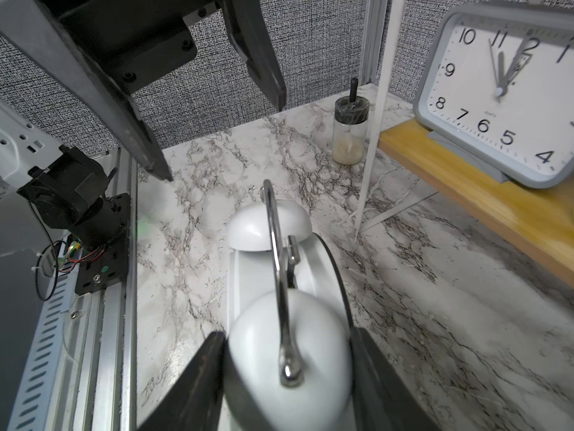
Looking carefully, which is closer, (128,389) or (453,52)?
(453,52)

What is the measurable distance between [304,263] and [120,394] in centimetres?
31.5

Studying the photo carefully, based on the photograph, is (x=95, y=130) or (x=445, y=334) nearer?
(x=445, y=334)

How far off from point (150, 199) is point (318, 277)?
1.644 feet

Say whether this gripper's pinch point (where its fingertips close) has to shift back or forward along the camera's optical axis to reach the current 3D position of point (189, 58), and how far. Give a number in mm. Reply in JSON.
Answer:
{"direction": "forward", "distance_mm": 59}

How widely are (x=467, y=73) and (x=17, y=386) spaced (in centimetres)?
59.4

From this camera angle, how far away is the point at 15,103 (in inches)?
20.68

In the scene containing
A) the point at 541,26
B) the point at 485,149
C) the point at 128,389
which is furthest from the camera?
the point at 128,389

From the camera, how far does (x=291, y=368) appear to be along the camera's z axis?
0.073 meters

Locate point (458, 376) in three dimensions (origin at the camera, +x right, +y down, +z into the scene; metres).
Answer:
(0.183, 0.159, 0.261)

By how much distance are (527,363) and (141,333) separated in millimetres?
458

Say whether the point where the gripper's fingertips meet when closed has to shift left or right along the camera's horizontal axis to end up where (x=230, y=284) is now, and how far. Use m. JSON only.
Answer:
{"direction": "left", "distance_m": 0.028}

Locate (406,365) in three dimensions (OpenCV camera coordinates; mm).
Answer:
(133, 155, 273)

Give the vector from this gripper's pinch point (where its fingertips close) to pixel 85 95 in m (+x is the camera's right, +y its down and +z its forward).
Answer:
(-0.084, -0.095, 0.002)

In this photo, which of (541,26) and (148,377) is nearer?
(541,26)

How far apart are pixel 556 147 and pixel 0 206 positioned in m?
0.915

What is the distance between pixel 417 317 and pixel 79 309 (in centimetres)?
46.9

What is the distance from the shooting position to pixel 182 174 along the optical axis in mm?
555

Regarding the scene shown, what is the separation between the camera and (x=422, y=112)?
0.263 metres

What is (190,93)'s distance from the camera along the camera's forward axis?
0.646m

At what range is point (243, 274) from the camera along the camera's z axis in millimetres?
120

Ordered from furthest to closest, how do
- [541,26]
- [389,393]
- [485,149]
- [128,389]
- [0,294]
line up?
[0,294] → [128,389] → [485,149] → [541,26] → [389,393]

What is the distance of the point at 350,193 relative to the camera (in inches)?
18.09

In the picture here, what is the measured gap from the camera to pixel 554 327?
281mm

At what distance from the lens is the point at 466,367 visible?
0.265m

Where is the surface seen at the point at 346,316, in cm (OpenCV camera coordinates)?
(2.4, 3.9, 10.1)

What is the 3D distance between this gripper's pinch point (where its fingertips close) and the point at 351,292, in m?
0.256
